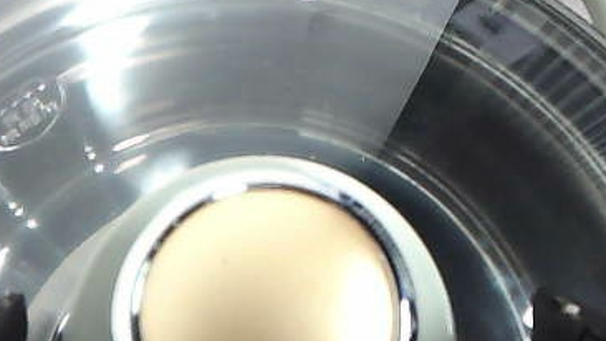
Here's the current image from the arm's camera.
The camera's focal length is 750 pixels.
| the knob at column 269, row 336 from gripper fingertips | 20 mm |
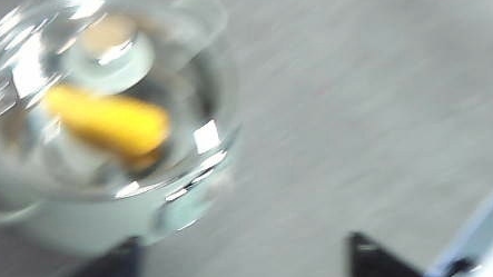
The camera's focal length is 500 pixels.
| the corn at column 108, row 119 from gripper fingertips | 386 mm |
